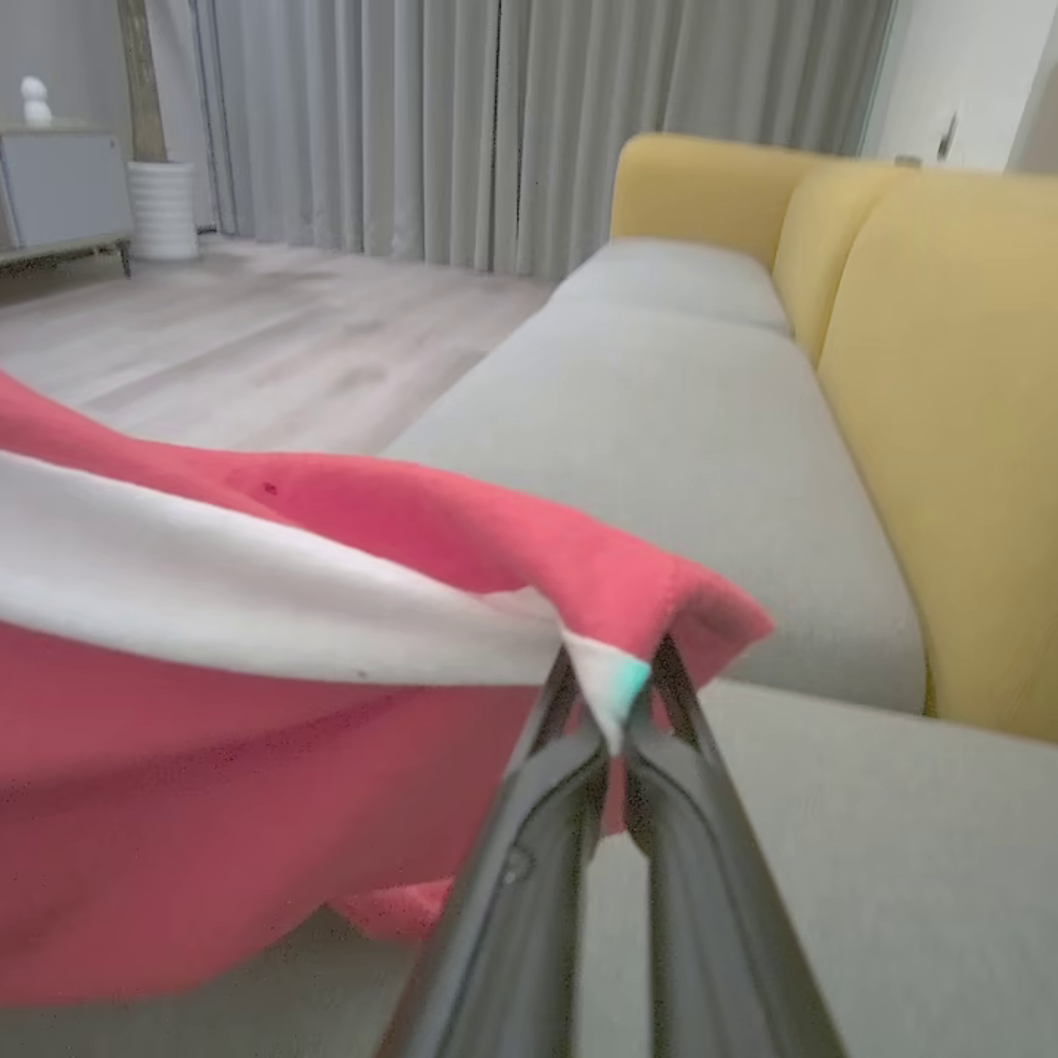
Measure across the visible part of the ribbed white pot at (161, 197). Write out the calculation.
Actual size: about 35.3 cm
Endpoints: (160, 162), (165, 259)
Size in pixels = sqrt((165 - 160)^2 + (259 - 162)^2) = 97 px
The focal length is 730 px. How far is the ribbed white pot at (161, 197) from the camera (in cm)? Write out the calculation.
Distance from the camera = focal length * actual size / size in pixels = 730 * 35.3 / 97 = 265.7 cm
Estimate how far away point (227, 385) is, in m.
1.84
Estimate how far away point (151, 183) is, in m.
2.73
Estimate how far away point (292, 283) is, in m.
2.86
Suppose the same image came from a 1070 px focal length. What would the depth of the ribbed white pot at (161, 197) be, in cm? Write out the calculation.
Distance from the camera = focal length * actual size / size in pixels = 1070 * 35.3 / 97 = 389.4 cm
